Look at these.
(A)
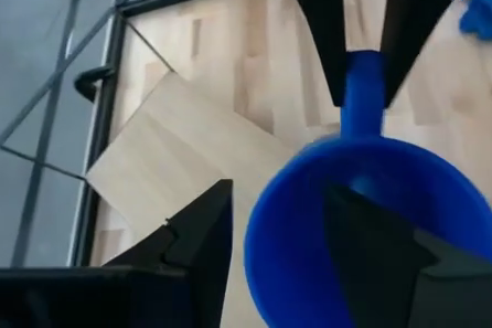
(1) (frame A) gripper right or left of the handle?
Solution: left
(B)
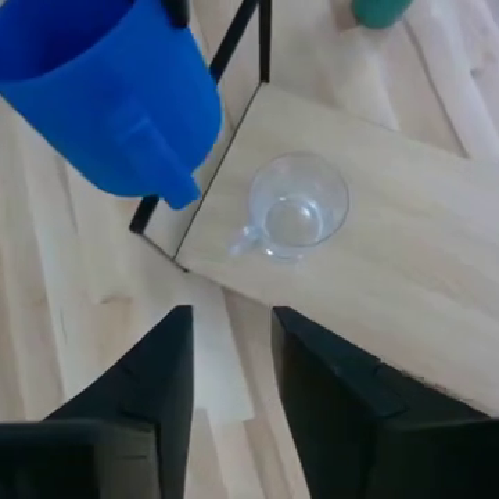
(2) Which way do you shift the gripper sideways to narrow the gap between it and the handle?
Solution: left
